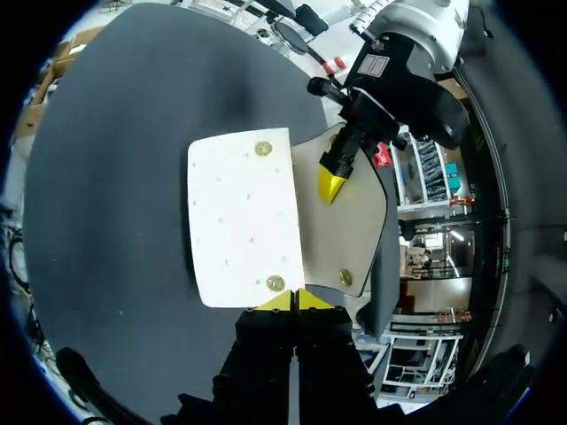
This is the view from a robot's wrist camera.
Can you tell how far the small round metal snap @ <261, 148> is from the camera? Use a full sentence.
Answer:
By my estimate, the small round metal snap @ <261, 148> is 7.8 inches from the camera.
Can you tell how far the point at <276, 76> is from the camera? Use a full sentence.
Answer:
By my estimate, the point at <276, 76> is 15.5 inches from the camera.
Can you tell how far the point at <213, 144> is from the camera? Use a full sentence.
Answer:
By my estimate, the point at <213, 144> is 7.7 inches from the camera.
